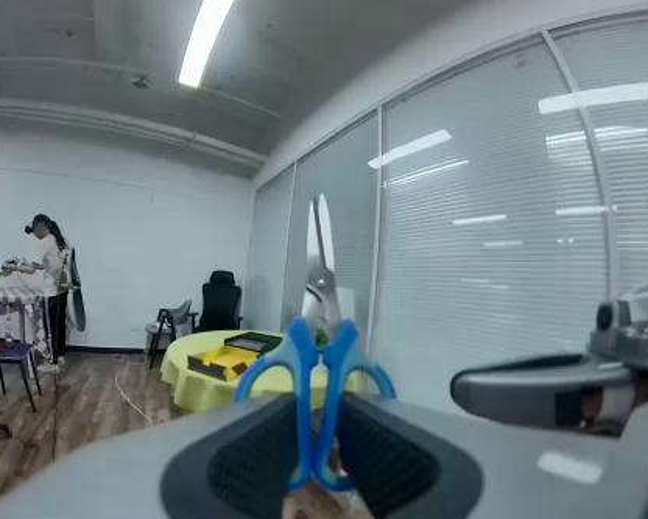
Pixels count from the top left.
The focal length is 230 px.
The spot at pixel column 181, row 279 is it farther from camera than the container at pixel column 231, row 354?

Yes

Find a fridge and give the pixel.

Fridge not found

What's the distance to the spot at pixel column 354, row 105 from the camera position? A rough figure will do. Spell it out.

One hundred seventy-one centimetres

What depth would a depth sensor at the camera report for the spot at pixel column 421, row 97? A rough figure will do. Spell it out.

One hundred twenty-four centimetres

